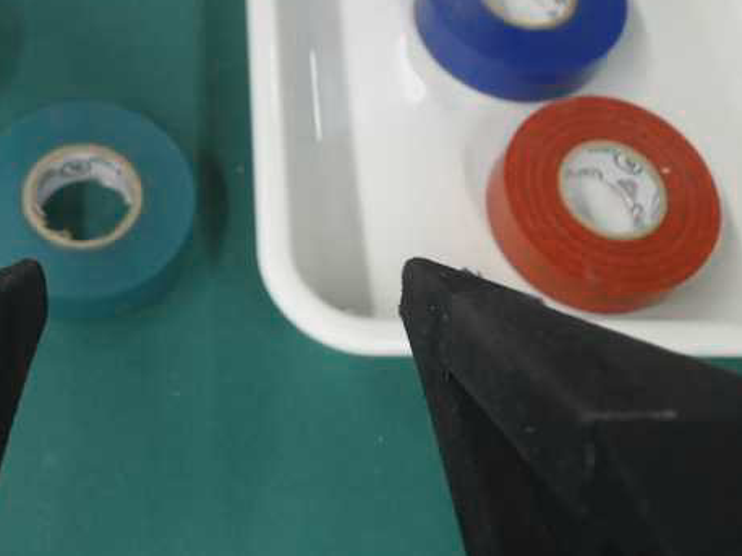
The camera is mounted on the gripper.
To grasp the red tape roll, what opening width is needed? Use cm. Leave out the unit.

7

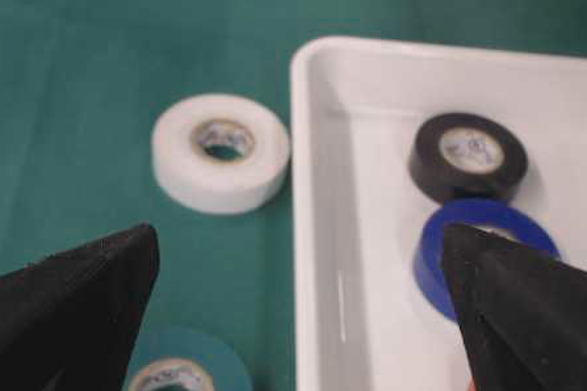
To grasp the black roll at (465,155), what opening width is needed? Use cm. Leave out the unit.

7

